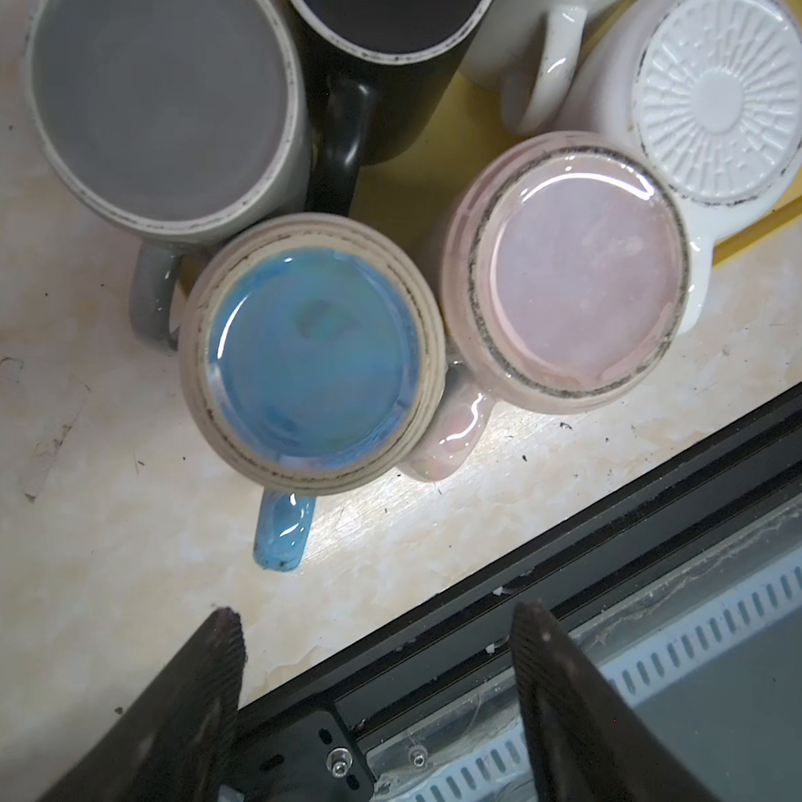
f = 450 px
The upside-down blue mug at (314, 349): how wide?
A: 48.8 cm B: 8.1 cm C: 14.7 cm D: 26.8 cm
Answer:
B
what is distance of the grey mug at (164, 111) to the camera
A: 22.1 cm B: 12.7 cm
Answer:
B
